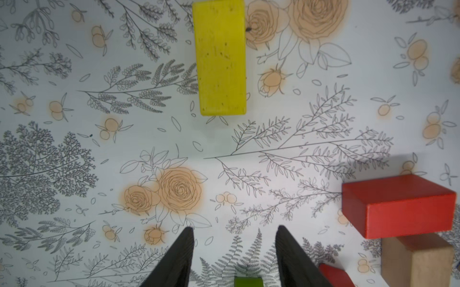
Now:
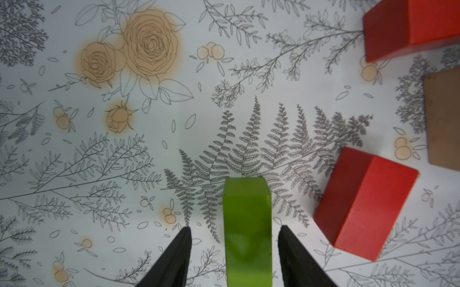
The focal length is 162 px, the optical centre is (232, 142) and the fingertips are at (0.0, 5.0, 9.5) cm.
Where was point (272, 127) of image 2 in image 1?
[270, 247]
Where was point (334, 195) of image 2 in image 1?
out of view
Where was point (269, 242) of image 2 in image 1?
out of view
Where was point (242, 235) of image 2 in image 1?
out of view
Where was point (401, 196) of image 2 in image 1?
out of view
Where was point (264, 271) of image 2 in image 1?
out of view
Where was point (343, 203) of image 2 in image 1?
out of view
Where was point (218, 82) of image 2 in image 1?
[231, 217]
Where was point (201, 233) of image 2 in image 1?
out of view
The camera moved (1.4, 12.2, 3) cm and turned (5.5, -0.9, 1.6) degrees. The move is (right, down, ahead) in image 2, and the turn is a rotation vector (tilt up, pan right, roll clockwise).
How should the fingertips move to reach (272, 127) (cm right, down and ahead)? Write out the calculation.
In image 1: (270, 247)
Lens distortion: small
With the camera's turn undone = (270, 247) rotated by (-5.5, 0.9, -1.6) degrees = (279, 270)
Disparity in y = 270 - 127 = 143 px
Pixels from centre = 270 - 142 = 128 px
Depth = (focal length · move down - pixels from centre · move ahead) / disparity = (162 · 12.2 - 128 · 3) / 143 = (1976.4 - 384) / 143 = 1592.4 / 143 = 11.1 cm
Right of the camera = (x - centre x) · depth / focal length = (272 - 232) · 11.1 / 162 = 2.7 cm
Down from the camera = (y - centre y) · depth / focal length = (127 - 142) · 11.1 / 162 = -1.0 cm
From the fingertips = (right, down, depth) - fingertips = (2.7, -1.0, 11.1) - (0.0, 5.0, 9.5) = (2.7, -6.0, 1.6) cm
Would closing now pinch that exact spot? no
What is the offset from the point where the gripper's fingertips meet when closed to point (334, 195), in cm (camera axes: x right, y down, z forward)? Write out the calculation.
In image 1: out of view, so can't triangulate
Depth by eye ≈ 11.2 cm
Right of the camera ≈ 7.1 cm
Down from the camera ≈ 3.5 cm
From the fingertips = (right, down, depth) - fingertips = (7.1, 3.5, 11.2) - (0.0, 5.0, 9.5) = (7.1, -1.5, 1.7) cm
Would closing now pinch that exact spot? no
